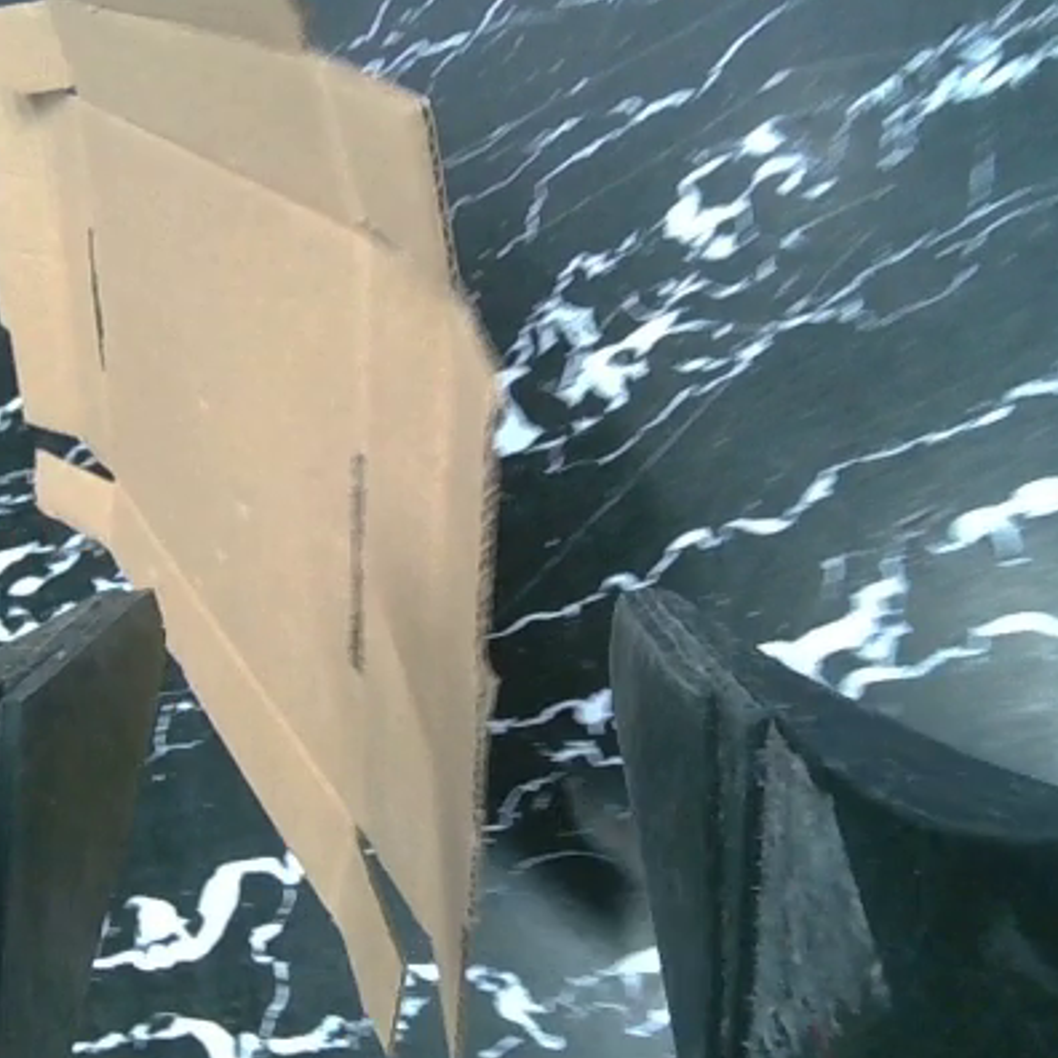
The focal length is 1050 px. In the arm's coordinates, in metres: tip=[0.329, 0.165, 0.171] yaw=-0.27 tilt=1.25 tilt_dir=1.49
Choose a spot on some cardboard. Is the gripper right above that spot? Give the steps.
Cardboard: at (233, 308)
Where the gripper would land: (419, 627)
Error right in the picture ≈ -0.052 m
Error up in the picture ≈ 0.075 m
Picture right, in the arm's axes = (cos(yaw), sin(yaw)) = (cos(-0.27), sin(-0.27)) = (0.964, -0.267)
Picture up, in the arm's axes = (-sin(yaw), cos(yaw)) = (0.267, 0.964)
Move = error right × picture right + error up × picture up = -0.052 × (0.964, -0.267) + 0.075 × (0.267, 0.964) = (-0.030, 0.086) m
New position = tip + move = (0.329, 0.165) + (-0.030, 0.086) = (0.299, 0.251) m
Length of the move = √((-0.030)² + 0.086²) = 0.091 m
Lined up (within 0.02 m)? 0.091 ≥ 0.02, so no
